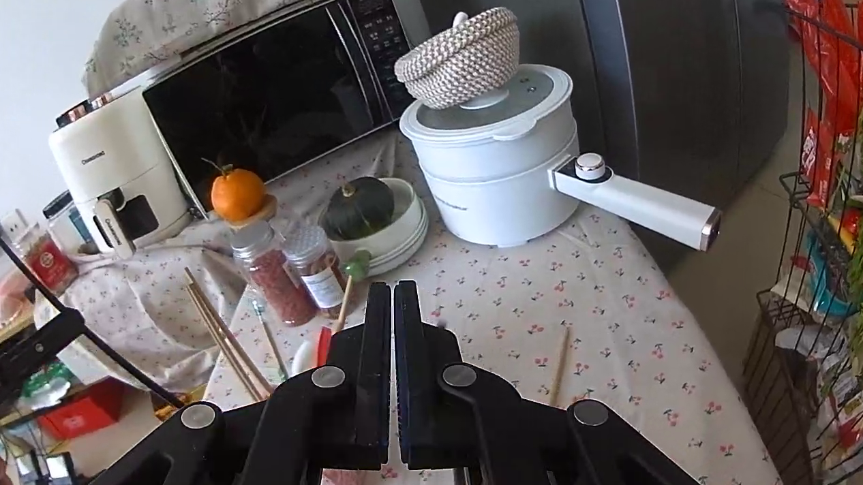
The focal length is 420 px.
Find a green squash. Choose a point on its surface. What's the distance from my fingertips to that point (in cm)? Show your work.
Where the fingertips would meet: at (397, 302), depth ≈ 12.9 cm
Green squash: at (362, 206), depth ≈ 57.6 cm
Forward = object depth − fingertip depth = 57.6 − 12.9 = 44.7 cm
Right of the fingertips ≈ -4.4 cm
Down from the fingertips ≈ -0.9 cm
Distance = √(forward² + right² + down²) = √(44.7² + (-4.4)² + (-0.9)²) = 44.9 cm
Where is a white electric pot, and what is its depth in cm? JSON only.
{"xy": [506, 176], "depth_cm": 47.4}
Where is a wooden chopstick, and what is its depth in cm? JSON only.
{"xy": [195, 289], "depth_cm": 32.2}
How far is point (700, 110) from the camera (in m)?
0.594
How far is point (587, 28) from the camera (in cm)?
53.3
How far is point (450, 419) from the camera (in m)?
0.072
